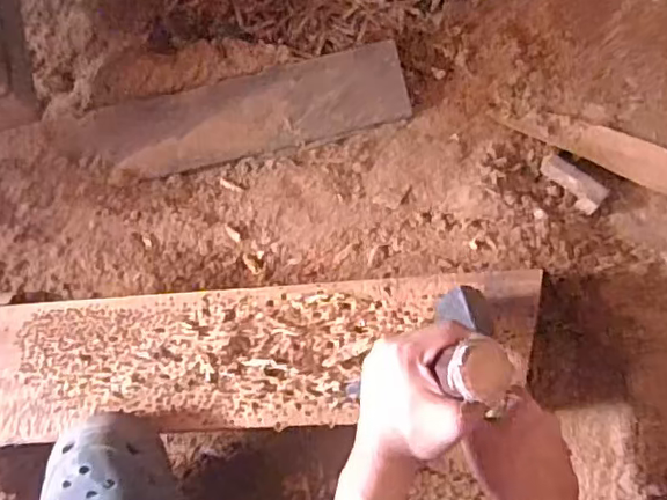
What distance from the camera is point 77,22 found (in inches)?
28.99

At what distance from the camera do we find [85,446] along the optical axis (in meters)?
0.55

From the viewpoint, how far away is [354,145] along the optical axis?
68.0 cm

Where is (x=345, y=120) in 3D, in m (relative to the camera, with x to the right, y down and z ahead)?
(0.013, -0.133, 0.685)

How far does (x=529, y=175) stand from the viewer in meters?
0.69

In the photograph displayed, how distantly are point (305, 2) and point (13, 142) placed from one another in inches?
13.34

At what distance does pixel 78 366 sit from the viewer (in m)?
0.62

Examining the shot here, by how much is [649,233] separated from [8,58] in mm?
624

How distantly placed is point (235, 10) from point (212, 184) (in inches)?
8.00

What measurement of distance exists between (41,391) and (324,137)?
35.4 centimetres

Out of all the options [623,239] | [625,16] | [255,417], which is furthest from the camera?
[625,16]

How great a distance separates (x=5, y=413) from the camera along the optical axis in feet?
2.01

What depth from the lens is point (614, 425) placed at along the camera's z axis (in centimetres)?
62.6

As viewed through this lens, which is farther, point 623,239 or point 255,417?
point 623,239

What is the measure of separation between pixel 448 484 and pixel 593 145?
14.58 inches

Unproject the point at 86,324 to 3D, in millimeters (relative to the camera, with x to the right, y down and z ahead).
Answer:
(-226, 68, 627)

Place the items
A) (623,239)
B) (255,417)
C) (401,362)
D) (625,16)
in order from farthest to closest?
(625,16)
(623,239)
(255,417)
(401,362)

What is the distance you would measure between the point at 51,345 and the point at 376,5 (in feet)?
1.57

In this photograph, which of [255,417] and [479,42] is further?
[479,42]

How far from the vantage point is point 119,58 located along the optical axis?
70.4cm

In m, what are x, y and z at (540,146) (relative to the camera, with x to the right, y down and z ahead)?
(0.218, -0.109, 0.696)

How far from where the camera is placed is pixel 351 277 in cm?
64.4

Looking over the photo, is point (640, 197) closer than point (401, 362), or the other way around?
point (401, 362)
